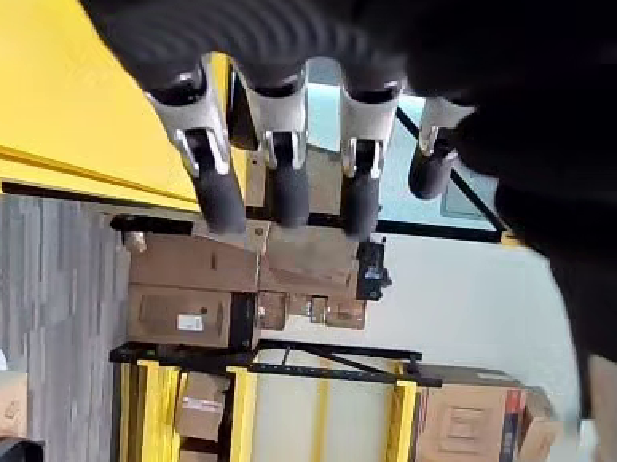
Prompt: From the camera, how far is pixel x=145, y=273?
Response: approximately 1911 mm

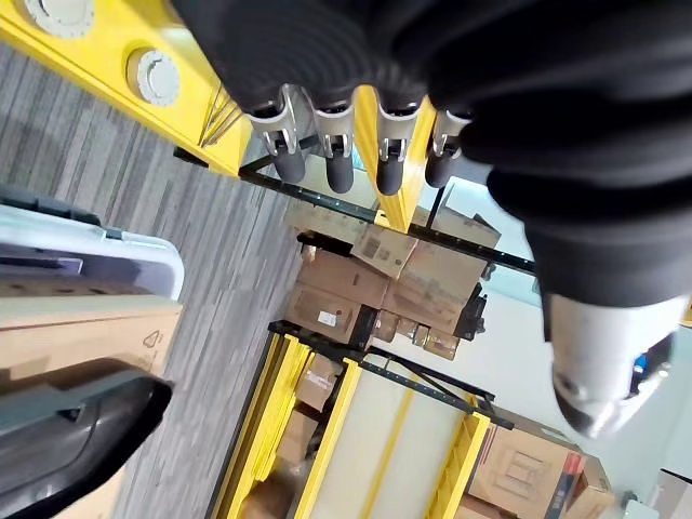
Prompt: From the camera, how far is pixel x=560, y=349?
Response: approximately 157 mm

